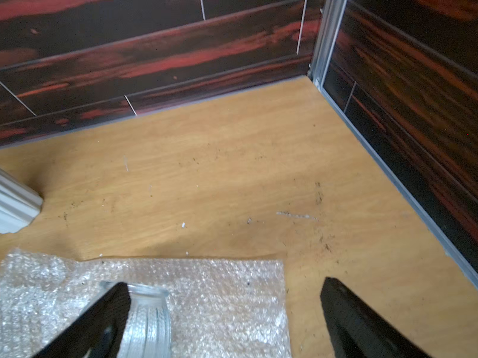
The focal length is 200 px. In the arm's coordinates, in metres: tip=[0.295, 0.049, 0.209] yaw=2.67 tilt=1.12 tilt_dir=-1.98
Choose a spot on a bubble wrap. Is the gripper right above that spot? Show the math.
Bubble wrap: pixel (225, 301)
Spot straight below the gripper: (240, 324)
Offset right in the picture ≈ -0.019 m
Offset up in the picture ≈ 0.023 m
Picture right, in the arm's axes = (cos(yaw), sin(yaw)) = (cos(2.67), sin(2.67)) = (-0.891, 0.454)
Picture up, in the arm's axes = (-sin(yaw), cos(yaw)) = (-0.454, -0.891)
Move = offset right · picture right + offset up · picture up = -0.019 · (-0.891, 0.454) + 0.023 · (-0.454, -0.891) = (0.006, -0.029) m
New position = tip + move = (0.295, 0.049) + (0.006, -0.029) = (0.301, 0.020) m
Distance to move = √(0.006² + (-0.029)²) = 0.030 m
Lined up (within 0.02 m)? 0.030 ≥ 0.02, so no
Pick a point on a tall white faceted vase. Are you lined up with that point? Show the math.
Tall white faceted vase: pixel (10, 208)
Spot straight below the gripper: (240, 324)
Offset right in the picture ≈ -0.384 m
Offset up in the picture ≈ 0.148 m
Picture right, in the arm's axes = (cos(yaw), sin(yaw)) = (cos(2.67), sin(2.67)) = (-0.891, 0.454)
Picture up, in the arm's axes = (-sin(yaw), cos(yaw)) = (-0.454, -0.891)
Move = offset right · picture right + offset up · picture up = -0.384 · (-0.891, 0.454) + 0.148 · (-0.454, -0.891) = (0.275, -0.306) m
New position = tip + move = (0.295, 0.049) + (0.275, -0.306) = (0.570, -0.257) m
Distance to move = √(0.275² + (-0.306)²) = 0.411 m
Lined up (within 0.02 m)? 0.411 ≥ 0.02, so no
